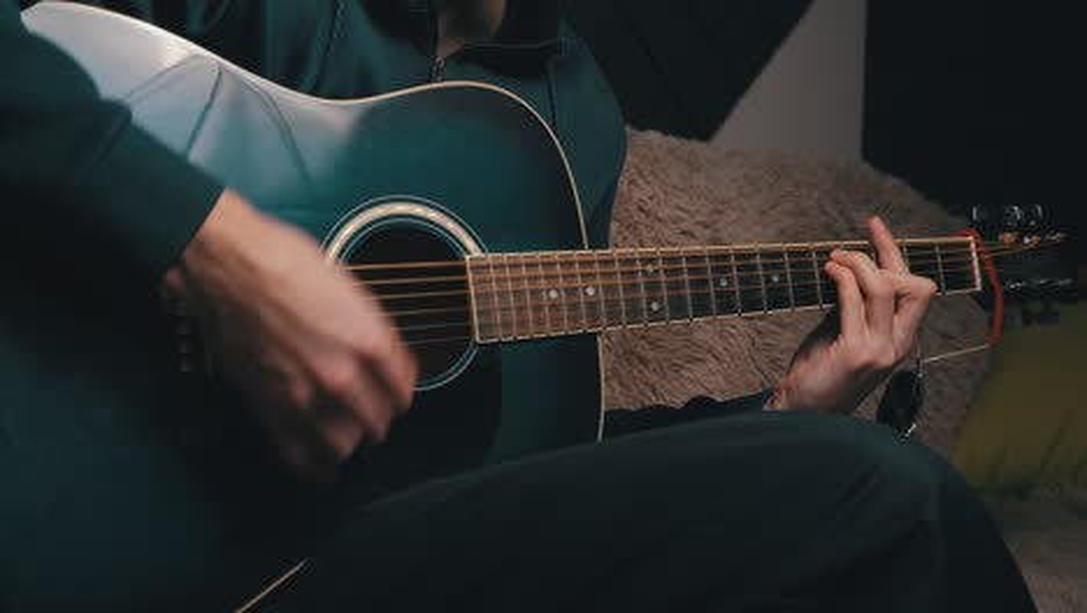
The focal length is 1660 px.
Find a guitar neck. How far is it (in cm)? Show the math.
Location: (677, 284)
Edge pixels: (472, 298), (974, 261)
Span in the image = sqrt((974 - 472)^2 + (298 - 261)^2) = 503 px
Real span ≈ 38.0 cm
Depth = focal length * real span / span in the image = 1660 * 38.0 / 503 = 125.4 cm
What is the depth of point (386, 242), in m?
1.132
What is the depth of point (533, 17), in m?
1.382
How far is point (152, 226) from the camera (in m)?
0.997
